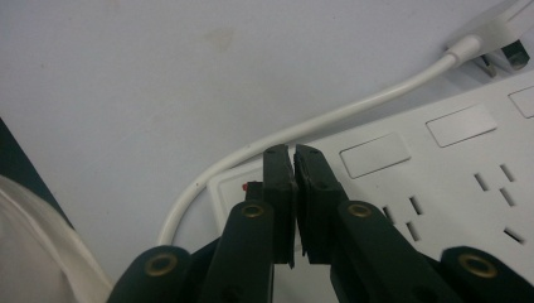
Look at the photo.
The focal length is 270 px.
Width-wise, the white rectangular button located at 380,153 comes in at 1.3 cm.
The overall length of the white rectangular button located at 380,153 works out to 2.9 cm.
The plug located at 499,25 and the white rectangular button located at 380,153 sit about 9.2 cm from each other.
The estimated depth of the white rectangular button located at 380,153 from the camera is 12.6 cm.
